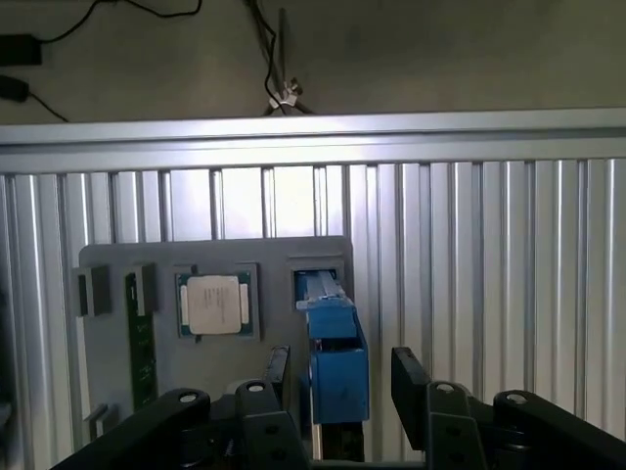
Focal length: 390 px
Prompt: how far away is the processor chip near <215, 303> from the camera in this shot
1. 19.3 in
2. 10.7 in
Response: 2.

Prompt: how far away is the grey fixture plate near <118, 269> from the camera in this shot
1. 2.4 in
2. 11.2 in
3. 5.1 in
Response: 2.

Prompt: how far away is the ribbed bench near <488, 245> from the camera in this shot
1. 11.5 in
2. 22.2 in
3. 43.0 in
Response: 1.

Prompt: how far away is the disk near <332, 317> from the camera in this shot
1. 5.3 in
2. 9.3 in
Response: 1.

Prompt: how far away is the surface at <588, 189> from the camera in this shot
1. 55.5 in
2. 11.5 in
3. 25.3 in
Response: 2.

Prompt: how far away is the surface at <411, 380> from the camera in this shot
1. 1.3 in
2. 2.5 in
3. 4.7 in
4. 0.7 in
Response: 3.

